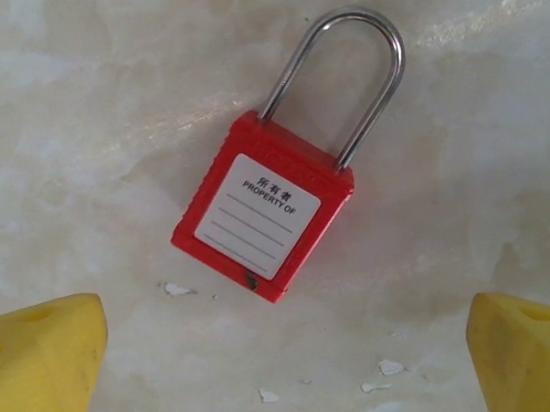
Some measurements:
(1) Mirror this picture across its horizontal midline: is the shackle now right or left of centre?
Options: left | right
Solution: right
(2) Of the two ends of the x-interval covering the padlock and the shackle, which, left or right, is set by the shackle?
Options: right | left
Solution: right
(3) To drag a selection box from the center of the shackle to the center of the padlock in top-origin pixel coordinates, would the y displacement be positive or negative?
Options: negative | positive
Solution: positive
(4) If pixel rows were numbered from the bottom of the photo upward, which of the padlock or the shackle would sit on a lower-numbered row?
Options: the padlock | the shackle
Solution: the padlock
